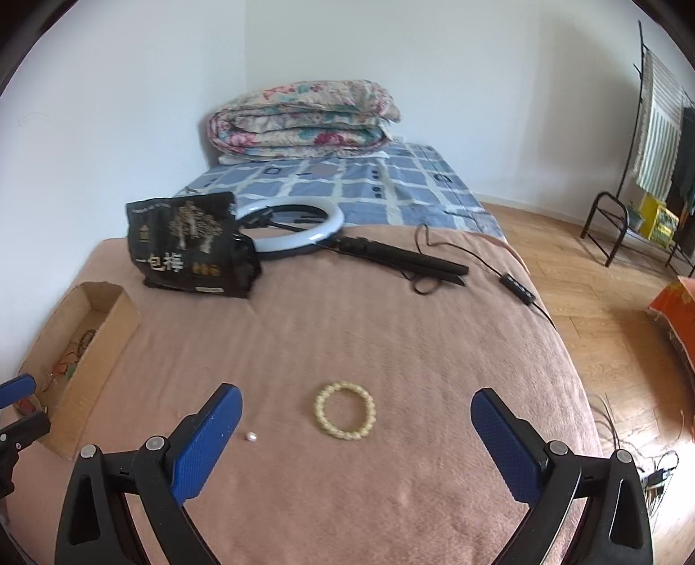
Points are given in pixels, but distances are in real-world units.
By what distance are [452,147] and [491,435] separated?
5.317ft

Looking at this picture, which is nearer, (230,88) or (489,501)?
(489,501)

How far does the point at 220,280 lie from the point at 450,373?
1.045 feet

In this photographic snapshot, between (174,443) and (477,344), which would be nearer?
(174,443)

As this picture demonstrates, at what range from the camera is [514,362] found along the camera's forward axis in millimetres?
286

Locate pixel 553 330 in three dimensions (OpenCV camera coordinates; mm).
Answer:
(317, 67, 335)

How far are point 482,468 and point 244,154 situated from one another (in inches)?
46.69

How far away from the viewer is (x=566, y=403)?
0.768 feet

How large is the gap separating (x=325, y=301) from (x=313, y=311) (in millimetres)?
25

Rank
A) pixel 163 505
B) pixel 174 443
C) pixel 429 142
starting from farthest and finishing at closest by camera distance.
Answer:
pixel 429 142 > pixel 174 443 > pixel 163 505

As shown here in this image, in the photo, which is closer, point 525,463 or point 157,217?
point 525,463

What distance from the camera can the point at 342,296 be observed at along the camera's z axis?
1.252 ft

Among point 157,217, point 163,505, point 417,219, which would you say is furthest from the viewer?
point 417,219

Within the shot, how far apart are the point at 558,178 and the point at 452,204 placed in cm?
136.1

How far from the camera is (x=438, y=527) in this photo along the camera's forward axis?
0.155 meters

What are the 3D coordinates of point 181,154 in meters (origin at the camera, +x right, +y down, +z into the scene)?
(-0.622, -0.496, 0.825)

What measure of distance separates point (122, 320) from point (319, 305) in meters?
0.290

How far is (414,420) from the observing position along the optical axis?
24.0cm

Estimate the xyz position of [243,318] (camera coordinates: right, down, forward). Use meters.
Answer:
(-0.138, 0.046, 0.348)

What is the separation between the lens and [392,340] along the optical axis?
32.2cm

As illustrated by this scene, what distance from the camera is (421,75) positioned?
1120 mm

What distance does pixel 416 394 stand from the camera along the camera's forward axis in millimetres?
263

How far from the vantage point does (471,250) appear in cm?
47.1
